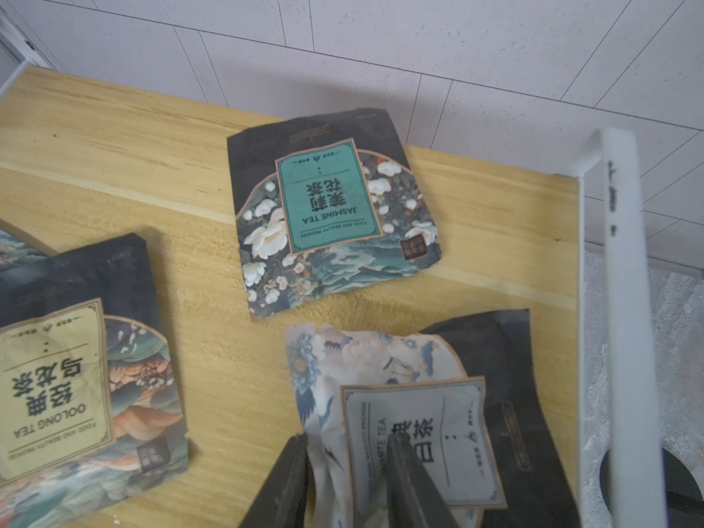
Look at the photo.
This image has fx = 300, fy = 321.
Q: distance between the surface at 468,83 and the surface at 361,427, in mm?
Approximately 391mm
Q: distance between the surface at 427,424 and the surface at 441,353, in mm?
Approximately 21mm
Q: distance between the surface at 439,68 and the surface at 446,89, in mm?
Approximately 25mm
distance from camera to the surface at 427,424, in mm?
Approximately 87mm
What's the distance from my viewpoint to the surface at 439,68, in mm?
Approximately 356mm
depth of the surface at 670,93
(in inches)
Approximately 12.3in
